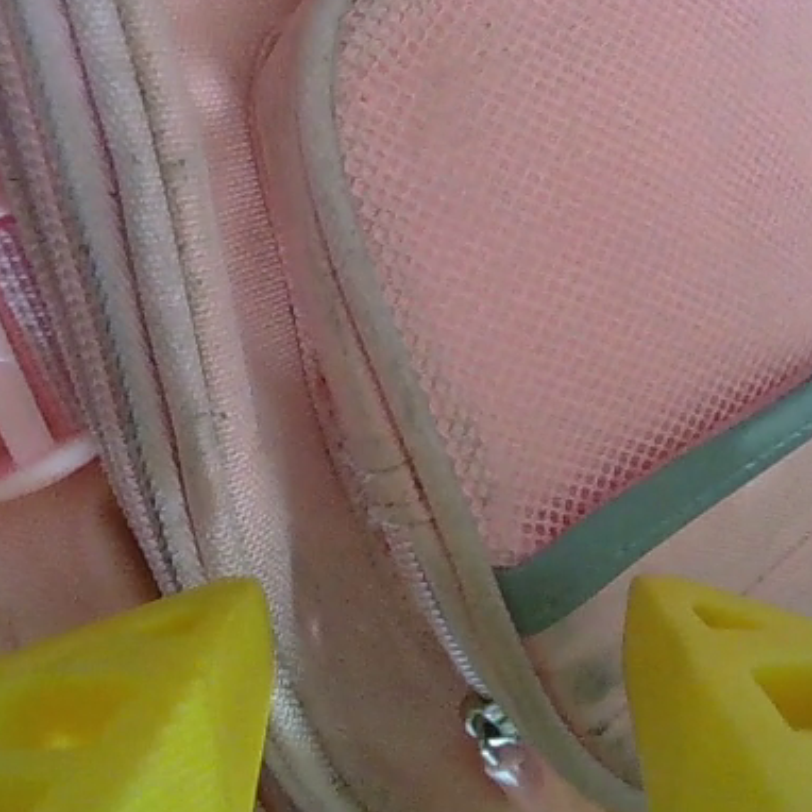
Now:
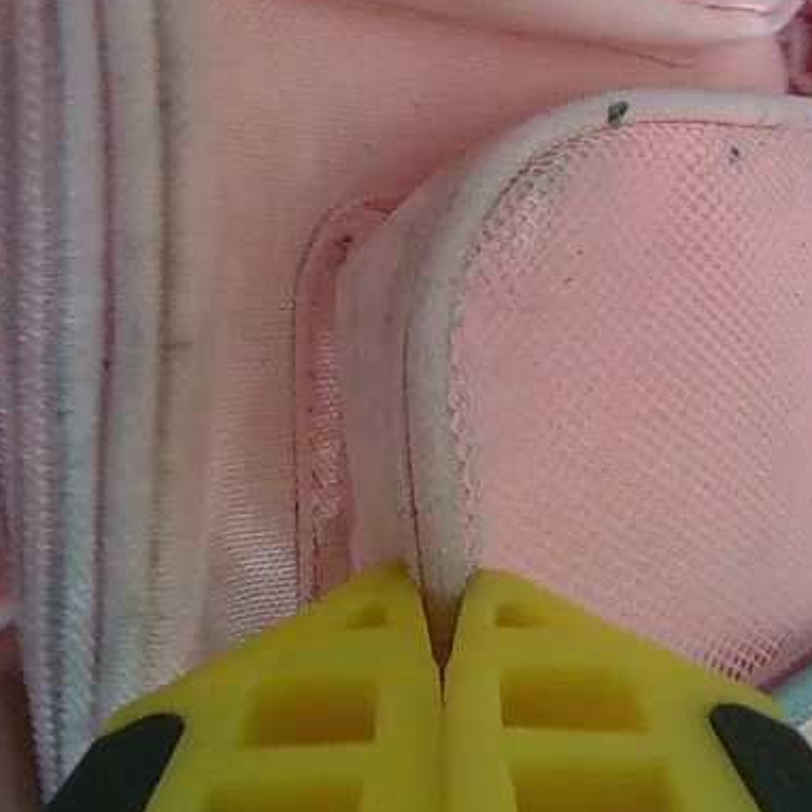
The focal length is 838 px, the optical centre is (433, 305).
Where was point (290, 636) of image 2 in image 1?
on the gripper
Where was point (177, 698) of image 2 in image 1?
on the gripper
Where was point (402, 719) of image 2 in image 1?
on the gripper
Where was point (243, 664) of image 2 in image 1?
on the gripper
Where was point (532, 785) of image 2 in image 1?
on the gripper
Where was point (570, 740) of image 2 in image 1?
on the gripper
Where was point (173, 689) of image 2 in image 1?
on the gripper
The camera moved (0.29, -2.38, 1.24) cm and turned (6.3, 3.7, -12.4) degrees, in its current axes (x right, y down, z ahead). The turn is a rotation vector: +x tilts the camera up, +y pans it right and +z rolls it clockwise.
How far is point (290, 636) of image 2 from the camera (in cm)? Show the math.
Same point in image 1: it moves with the camera, so can't triangulate
Depth ≈ 7.6 cm
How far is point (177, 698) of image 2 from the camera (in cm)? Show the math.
Same point in image 1: it moves with the camera, so can't triangulate
Depth ≈ 6.6 cm
